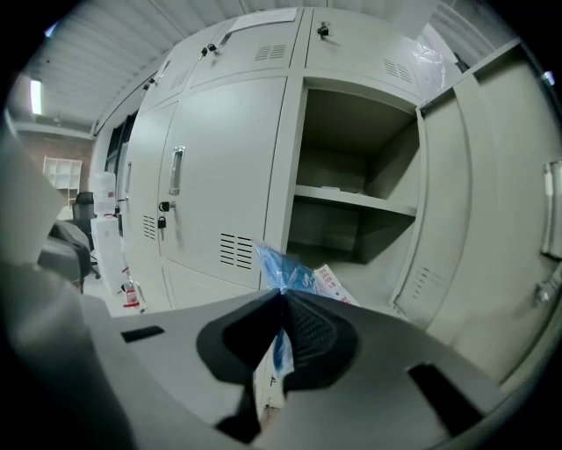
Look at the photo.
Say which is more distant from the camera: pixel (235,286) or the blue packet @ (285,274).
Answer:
pixel (235,286)
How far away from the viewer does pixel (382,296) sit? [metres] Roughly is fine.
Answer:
0.25 m
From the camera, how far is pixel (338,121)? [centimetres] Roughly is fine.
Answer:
30 cm
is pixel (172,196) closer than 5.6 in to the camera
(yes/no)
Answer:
no
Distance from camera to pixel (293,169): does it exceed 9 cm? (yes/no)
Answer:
yes
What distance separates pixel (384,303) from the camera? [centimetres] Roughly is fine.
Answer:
22 cm
